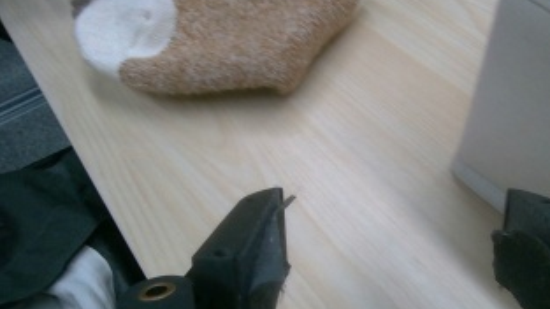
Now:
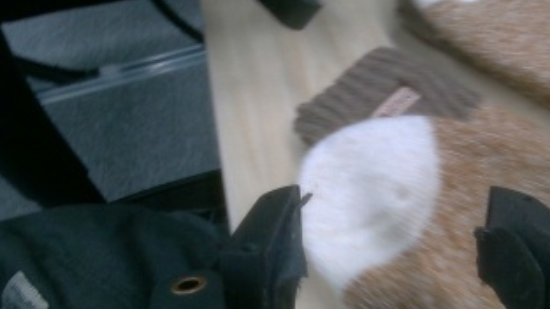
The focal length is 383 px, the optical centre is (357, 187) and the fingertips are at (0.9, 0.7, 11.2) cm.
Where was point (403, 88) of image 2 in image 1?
out of view
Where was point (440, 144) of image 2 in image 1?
out of view
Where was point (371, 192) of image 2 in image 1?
[127, 21]
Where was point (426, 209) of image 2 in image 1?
[167, 24]
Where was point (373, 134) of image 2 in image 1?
out of view
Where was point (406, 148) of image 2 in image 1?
out of view
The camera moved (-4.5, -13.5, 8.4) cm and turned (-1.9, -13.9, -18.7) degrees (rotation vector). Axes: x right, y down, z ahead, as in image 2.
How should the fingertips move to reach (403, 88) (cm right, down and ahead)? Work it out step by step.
Match in image 1: out of view, so can't triangulate
Depth ~ 20.0 cm
Right of the camera = (x - centre x) * depth / focal length = (403 - 357) * 20.0 / 383 = 2.4 cm
Down from the camera = (y - centre y) * depth / focal length = (88 - 187) * 20.0 / 383 = -5.2 cm
Offset = (right, down, depth) - fingertips = (2.4, -5.2, 20.0) - (0.9, 0.7, 11.2) = (1.5, -5.9, 8.8) cm
Between the fingers? no
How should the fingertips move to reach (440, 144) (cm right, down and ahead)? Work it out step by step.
Match in image 1: out of view, so can't triangulate
Depth ~ 16.2 cm
Right of the camera = (x - centre x) * depth / focal length = (440 - 357) * 16.2 / 383 = 3.5 cm
Down from the camera = (y - centre y) * depth / focal length = (144 - 187) * 16.2 / 383 = -1.8 cm
Offset = (right, down, depth) - fingertips = (3.5, -1.8, 16.2) - (0.9, 0.7, 11.2) = (2.6, -2.5, 5.0) cm
Between the fingers? no
